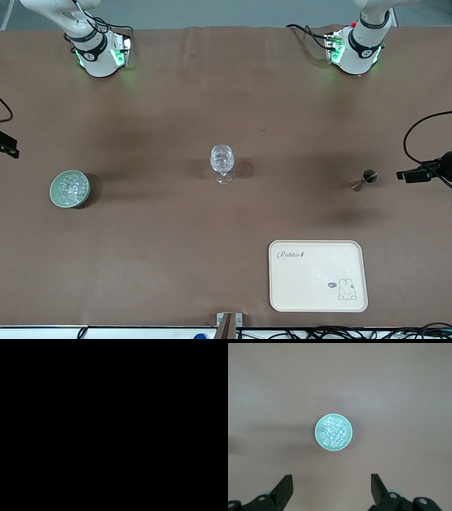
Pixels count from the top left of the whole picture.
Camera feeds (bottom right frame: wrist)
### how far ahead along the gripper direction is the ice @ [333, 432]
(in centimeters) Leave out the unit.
36.1

